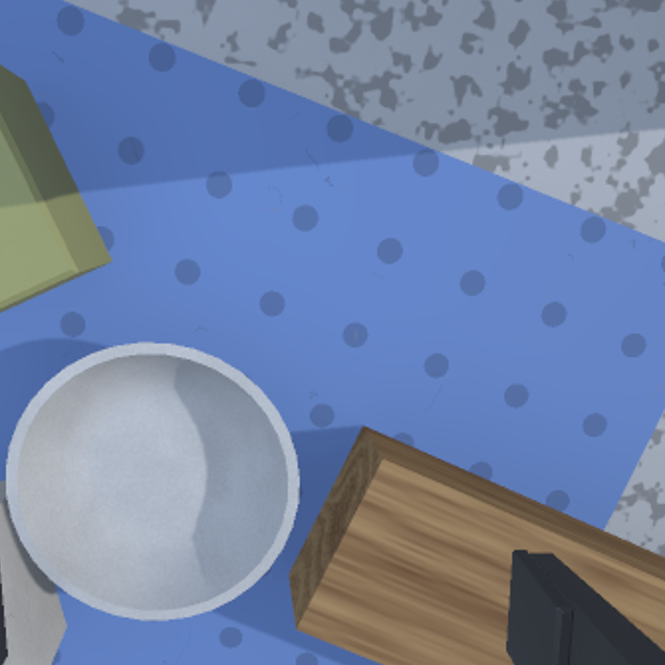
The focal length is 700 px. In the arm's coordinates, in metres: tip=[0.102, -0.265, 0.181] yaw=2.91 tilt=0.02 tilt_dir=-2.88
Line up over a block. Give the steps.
Block: at (445, 568)
Spot straight below the gripper: (247, 423)
Gap right in the image ≈ 0.051 m
Gap up in the image ≈ -0.034 m
Image right, in the arm's axes = (cos(yaw), sin(yaw)) = (cos(2.91), sin(2.91)) = (-0.973, 0.230)
Image up, in the arm's axes = (-sin(yaw), cos(yaw)) = (-0.230, -0.973)
Move = gap right × image right + gap up × image up = 0.051 × (-0.973, 0.230) + (-0.034) × (-0.230, -0.973) = (-0.042, 0.045) m
Target = tip + move = (0.102, -0.265) + (-0.042, 0.045) = (0.060, -0.220) m
Distance to move = √((-0.042)² + 0.045²) = 0.062 m
Already lined up (within 0.02 m)? 0.062 ≥ 0.02, so no
